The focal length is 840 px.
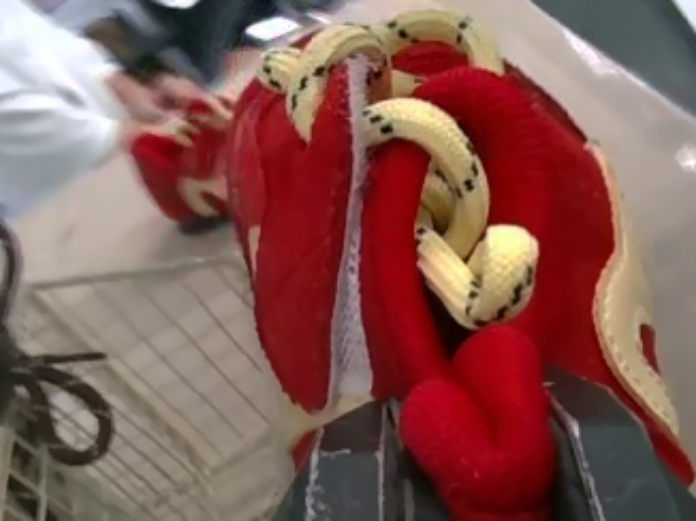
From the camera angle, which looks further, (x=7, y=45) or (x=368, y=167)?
(x=7, y=45)

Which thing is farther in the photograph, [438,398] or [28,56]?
[28,56]

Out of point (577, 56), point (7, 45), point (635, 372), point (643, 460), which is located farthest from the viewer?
point (7, 45)

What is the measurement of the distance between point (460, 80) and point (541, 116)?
0.011 metres

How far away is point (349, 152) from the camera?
0.101 metres

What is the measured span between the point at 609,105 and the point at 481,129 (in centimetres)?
36.2

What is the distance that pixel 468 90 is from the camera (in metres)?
0.107

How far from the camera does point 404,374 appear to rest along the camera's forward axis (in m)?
0.089

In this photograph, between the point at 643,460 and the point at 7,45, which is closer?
the point at 643,460

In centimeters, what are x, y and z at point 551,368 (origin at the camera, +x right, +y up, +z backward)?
(2.1, -1.1, -8.4)

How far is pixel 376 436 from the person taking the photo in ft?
0.238

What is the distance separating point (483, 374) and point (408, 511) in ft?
0.056

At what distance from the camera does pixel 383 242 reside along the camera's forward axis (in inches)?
3.77

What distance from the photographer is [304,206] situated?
0.103 metres

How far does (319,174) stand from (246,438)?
10.04 inches

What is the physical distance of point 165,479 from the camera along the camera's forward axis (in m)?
0.339

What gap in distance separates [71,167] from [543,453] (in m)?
0.947

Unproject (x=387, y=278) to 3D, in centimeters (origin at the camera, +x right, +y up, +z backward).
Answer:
(0.5, -0.2, -9.4)

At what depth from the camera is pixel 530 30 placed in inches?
21.31

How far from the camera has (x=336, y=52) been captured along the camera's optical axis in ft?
0.386

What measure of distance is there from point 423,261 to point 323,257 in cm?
1.2

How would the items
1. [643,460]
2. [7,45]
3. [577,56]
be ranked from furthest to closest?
[7,45], [577,56], [643,460]

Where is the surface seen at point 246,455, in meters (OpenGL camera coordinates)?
(-0.041, -0.079, -0.337)
